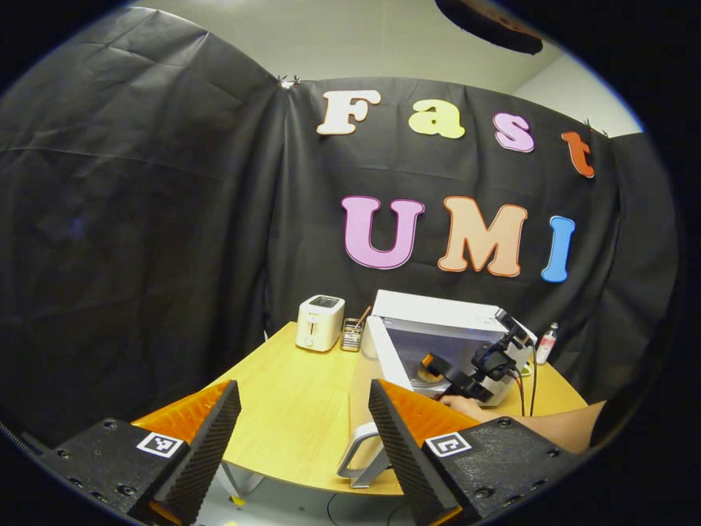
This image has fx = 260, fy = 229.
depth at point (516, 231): 797 millimeters
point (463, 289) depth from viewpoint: 877 millimeters
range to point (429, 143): 864 millimeters
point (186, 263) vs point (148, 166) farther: point (186, 263)
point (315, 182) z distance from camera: 983 millimeters
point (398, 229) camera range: 922 millimeters
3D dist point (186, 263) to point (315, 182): 623 millimeters
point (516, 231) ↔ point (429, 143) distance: 497 millimeters
